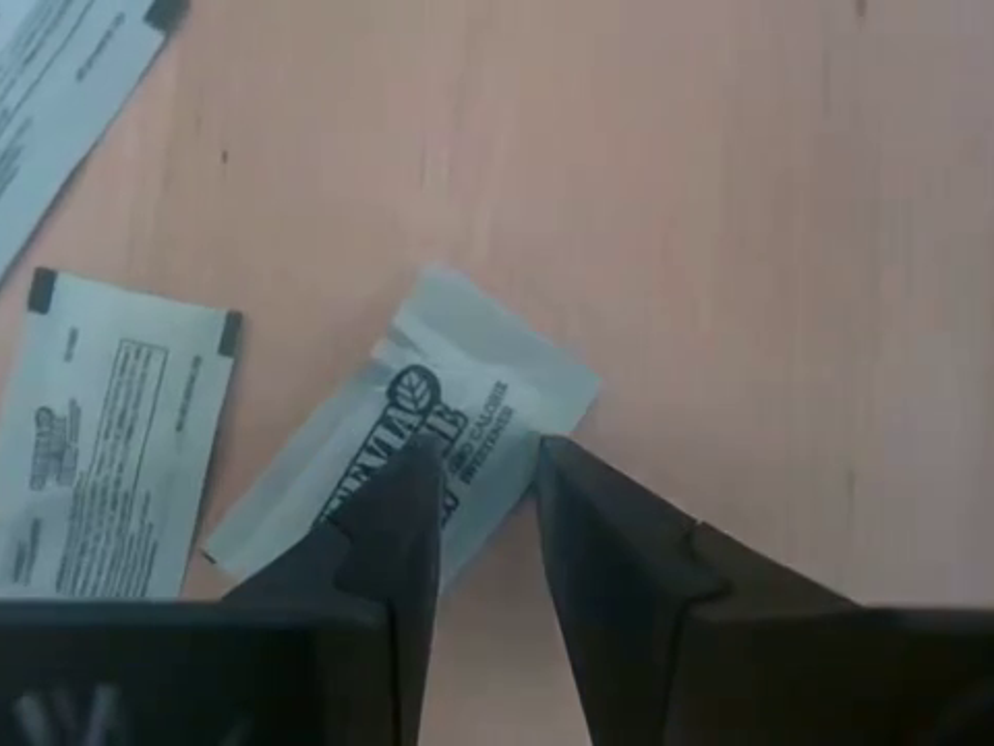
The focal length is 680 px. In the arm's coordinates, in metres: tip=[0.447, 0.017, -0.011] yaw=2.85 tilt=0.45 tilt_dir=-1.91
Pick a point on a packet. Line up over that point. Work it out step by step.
Packet: pixel (85, 506)
Going straight down, the gripper lands at: (483, 487)
Error right in the picture: about -0.064 m
Error up in the picture: about -0.003 m
Picture right, in the arm's axes = (cos(yaw), sin(yaw)) = (cos(2.85), sin(2.85)) = (-0.958, 0.287)
Picture up, in the arm's axes = (-sin(yaw), cos(yaw)) = (-0.287, -0.958)
Move = error right * picture right + error up * picture up = -0.064 * (-0.958, 0.287) + (-0.003) * (-0.287, -0.958) = (0.062, -0.015) m
Target = tip + move = (0.447, 0.017) + (0.062, -0.015) = (0.509, 0.002) m
Length of the move = sqrt(0.062^2 + (-0.015)^2) = 0.064 m
Lined up already (within 0.02 m)? 0.064 >= 0.02, so no
